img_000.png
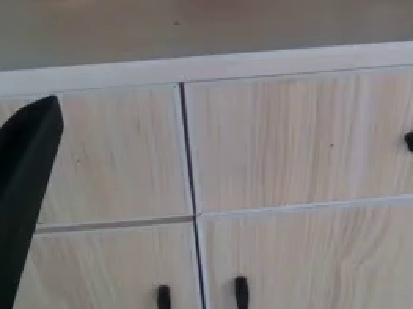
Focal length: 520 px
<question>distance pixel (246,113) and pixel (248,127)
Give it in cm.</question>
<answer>1.4 centimeters</answer>
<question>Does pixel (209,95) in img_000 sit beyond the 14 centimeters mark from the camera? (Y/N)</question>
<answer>Y</answer>
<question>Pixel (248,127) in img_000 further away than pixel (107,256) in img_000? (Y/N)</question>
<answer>N</answer>
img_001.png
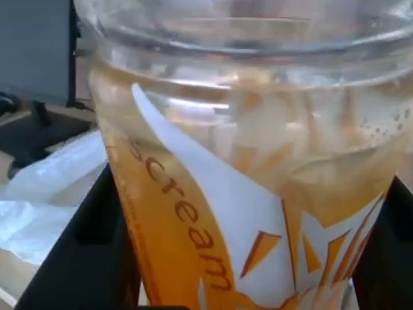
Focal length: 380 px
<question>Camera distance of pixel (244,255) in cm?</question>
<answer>7.4 centimeters</answer>
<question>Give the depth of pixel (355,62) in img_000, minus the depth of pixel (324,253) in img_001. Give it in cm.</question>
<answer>25.9 centimeters</answer>
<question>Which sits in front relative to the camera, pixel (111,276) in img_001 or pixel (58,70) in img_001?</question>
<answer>Pixel (111,276) in img_001</answer>
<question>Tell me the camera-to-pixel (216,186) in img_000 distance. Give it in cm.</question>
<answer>40.8 centimeters</answer>
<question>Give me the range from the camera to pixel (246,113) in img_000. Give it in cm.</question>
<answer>35.6 centimeters</answer>
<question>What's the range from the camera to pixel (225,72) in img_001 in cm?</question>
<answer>6.3 centimeters</answer>
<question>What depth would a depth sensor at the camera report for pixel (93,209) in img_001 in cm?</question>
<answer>9.1 centimeters</answer>
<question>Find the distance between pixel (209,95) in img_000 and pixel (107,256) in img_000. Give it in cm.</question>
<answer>19.3 centimeters</answer>
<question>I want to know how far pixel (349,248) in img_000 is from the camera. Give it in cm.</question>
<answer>49.2 centimeters</answer>
